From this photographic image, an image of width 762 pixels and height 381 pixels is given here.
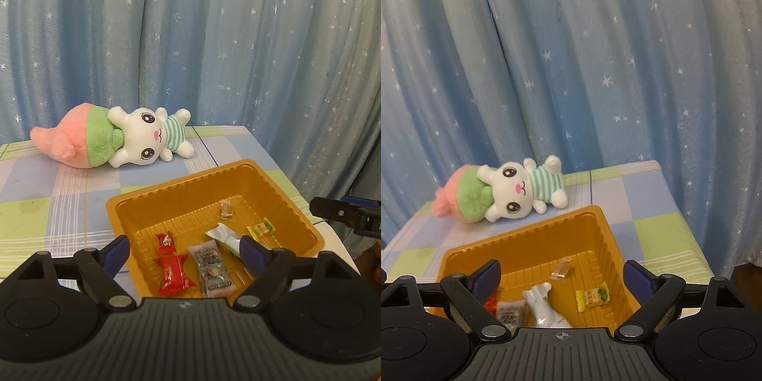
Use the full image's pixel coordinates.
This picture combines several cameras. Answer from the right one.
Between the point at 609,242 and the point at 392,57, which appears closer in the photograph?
the point at 609,242

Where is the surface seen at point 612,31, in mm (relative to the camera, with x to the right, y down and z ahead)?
(102, -384, 468)

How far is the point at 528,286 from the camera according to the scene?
0.34m

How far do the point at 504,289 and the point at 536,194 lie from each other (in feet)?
0.71

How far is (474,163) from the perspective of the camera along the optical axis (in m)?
0.76

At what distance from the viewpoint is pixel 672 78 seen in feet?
1.88

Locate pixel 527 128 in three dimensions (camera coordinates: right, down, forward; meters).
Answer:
(-0.121, -0.176, 0.645)

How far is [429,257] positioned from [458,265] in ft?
0.62

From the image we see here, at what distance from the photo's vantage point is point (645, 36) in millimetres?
522

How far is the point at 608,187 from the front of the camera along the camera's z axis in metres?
0.53

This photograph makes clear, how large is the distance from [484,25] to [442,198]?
452mm

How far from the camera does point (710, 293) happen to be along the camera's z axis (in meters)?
0.07

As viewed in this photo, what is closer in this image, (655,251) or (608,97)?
(655,251)

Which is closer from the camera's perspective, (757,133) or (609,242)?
(609,242)

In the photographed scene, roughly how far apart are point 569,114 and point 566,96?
0.06 m

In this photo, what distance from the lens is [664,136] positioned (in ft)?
2.18

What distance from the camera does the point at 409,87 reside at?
1.947 ft
